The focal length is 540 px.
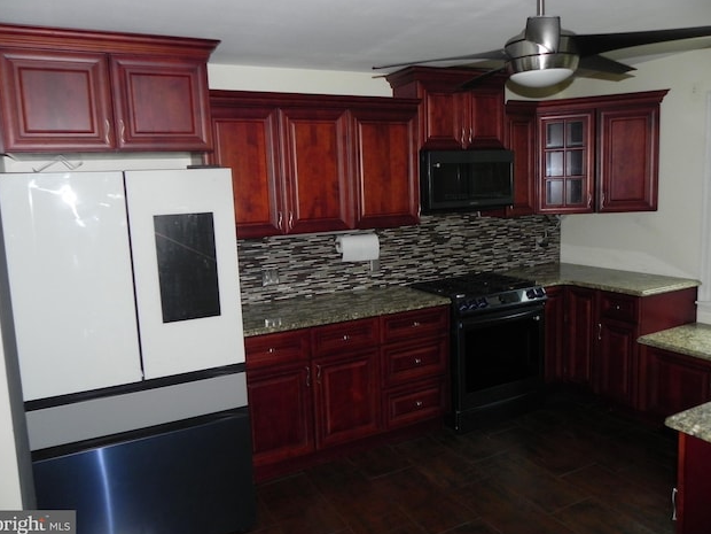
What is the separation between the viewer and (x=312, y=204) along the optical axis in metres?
3.27

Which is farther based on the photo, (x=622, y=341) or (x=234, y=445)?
(x=622, y=341)

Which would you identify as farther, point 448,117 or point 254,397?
point 448,117

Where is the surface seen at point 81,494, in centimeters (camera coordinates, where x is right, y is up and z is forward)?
(-118, -98, 233)

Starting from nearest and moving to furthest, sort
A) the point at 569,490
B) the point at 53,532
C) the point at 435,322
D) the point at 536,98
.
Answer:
the point at 53,532 < the point at 569,490 < the point at 435,322 < the point at 536,98

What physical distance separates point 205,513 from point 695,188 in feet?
11.9

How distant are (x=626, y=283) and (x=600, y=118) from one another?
3.91ft

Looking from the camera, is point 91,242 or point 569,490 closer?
point 91,242

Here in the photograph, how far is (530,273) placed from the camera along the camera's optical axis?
4.21 meters

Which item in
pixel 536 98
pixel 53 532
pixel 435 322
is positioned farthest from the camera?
pixel 536 98

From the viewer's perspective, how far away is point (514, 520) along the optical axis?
2.66 metres

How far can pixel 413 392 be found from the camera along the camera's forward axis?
3.46 meters

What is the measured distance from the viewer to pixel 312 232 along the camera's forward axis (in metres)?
3.28

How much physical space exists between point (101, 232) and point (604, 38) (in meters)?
2.02

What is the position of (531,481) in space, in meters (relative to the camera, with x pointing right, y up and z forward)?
(0.96, -1.18, 2.98)

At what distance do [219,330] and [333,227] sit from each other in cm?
108

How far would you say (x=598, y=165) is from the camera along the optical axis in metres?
3.95

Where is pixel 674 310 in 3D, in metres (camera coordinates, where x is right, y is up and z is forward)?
(2.16, -0.30, 3.68)

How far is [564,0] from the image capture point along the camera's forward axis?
232cm

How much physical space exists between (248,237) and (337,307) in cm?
70

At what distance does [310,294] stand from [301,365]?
0.68 meters

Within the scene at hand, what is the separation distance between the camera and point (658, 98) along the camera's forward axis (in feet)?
12.3

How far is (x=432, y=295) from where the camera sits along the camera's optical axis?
11.7ft
